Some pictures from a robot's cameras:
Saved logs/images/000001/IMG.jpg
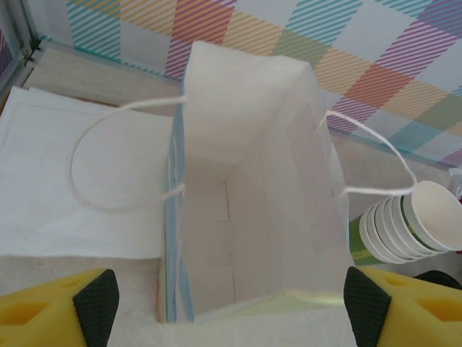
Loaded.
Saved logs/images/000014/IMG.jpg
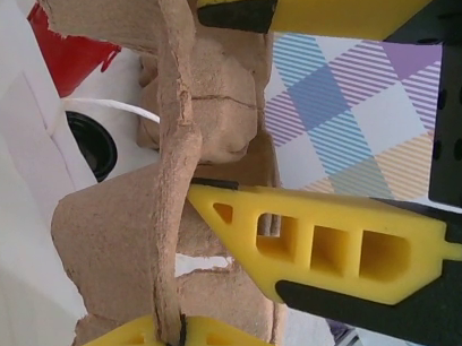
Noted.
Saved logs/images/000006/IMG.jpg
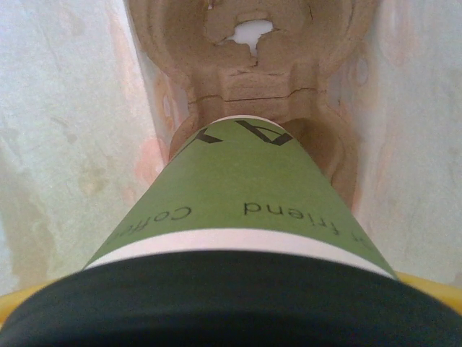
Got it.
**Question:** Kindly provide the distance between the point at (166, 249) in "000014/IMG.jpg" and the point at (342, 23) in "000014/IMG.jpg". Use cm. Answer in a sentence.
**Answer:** The distance from the point at (166, 249) in "000014/IMG.jpg" to the point at (342, 23) in "000014/IMG.jpg" is 8.5 centimetres.

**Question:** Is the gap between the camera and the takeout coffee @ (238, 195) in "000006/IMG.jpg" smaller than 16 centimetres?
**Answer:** yes

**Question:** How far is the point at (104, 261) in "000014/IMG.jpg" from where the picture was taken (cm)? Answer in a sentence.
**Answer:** The distance between the lens and the point at (104, 261) in "000014/IMG.jpg" is 11.2 centimetres.

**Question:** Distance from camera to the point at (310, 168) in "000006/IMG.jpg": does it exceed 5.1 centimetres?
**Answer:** yes

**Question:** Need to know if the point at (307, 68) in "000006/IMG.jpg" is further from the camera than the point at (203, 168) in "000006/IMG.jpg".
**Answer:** yes

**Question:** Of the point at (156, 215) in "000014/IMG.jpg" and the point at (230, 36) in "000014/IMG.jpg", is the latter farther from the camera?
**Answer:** yes

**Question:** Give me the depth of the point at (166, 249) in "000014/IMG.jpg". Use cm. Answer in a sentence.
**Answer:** From the look of it, the point at (166, 249) in "000014/IMG.jpg" is 7.4 centimetres from the camera.

